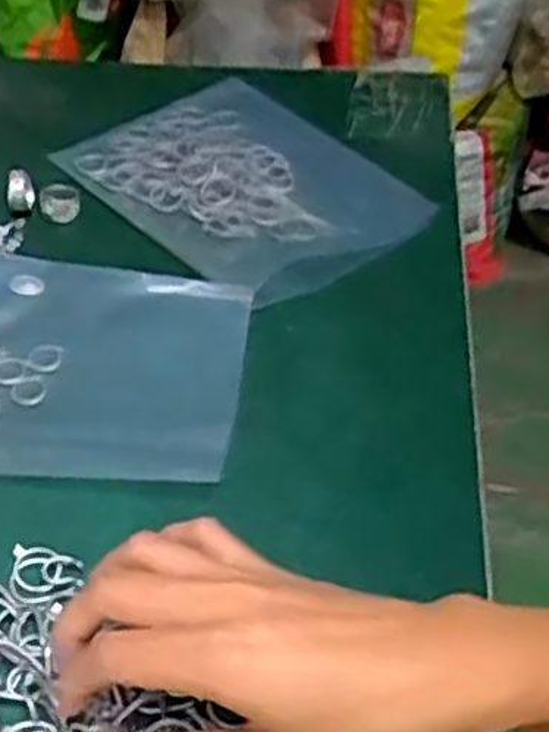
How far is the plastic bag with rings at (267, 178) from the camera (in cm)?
58.7
